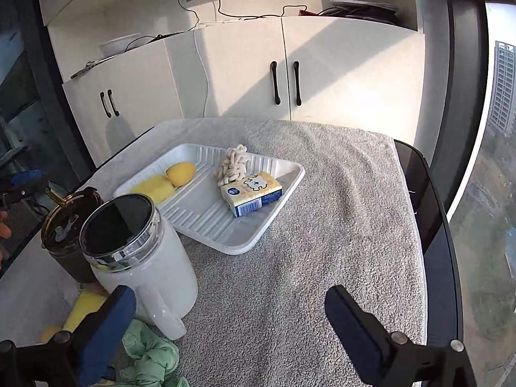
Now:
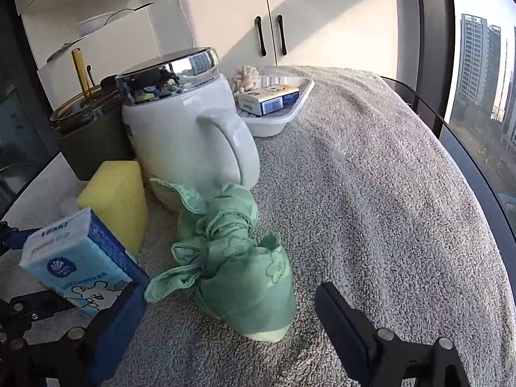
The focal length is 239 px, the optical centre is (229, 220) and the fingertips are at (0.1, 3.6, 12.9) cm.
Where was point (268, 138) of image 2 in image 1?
[231, 256]
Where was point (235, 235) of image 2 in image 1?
out of view
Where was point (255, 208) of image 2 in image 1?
[171, 361]
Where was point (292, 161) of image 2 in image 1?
[241, 290]
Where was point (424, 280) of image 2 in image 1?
out of view
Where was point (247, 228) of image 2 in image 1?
[158, 381]
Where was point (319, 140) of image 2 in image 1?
[278, 264]
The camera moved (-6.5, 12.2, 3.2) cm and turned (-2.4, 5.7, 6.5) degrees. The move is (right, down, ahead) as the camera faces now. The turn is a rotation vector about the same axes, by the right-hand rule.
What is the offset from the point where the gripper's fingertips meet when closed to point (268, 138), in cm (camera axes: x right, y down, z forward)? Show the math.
Same point in image 1: (231, 256)
Lens distortion: small
Corrected for the turn = (231, 256) rotated by (2.4, -5.7, -6.5) degrees = (211, 247)
Parallax in y = 247 - 138 = 109 px
Pixels from centre = 247 - 220 = 27 px
Depth = (focal length * move down - pixels from centre * move ahead) / parallax = (239 * 12.2 - 27 * 3.2) / 109 = (2915.8 - 86.4) / 109 = 2829.4 / 109 = 26.0 cm
Right of the camera ≈ 4.5 cm
Down from the camera ≈ -9.4 cm
From the fingertips = (right, down, depth) - fingertips = (4.5, -9.4, 26.0) - (0.1, 3.6, 12.9) = (4.4, -13.0, 13.1) cm
Would the fingertips close on that exact spot? no
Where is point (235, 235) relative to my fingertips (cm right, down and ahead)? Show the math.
Same point in image 1: out of view, so can't triangulate
Estimated depth ≈ 11.0 cm
Right of the camera = (x - centre x) * depth / focal length = (235 - 229) * 11.0 / 239 = 0.3 cm
Down from the camera = (y - centre y) * depth / focal length = (235 - 220) * 11.0 / 239 = 0.7 cm
From the fingertips = (right, down, depth) - fingertips = (0.3, 0.7, 11.0) - (0.1, 3.6, 12.9) = (0.2, -2.9, -1.9) cm
Would the fingertips close on that exact spot? no
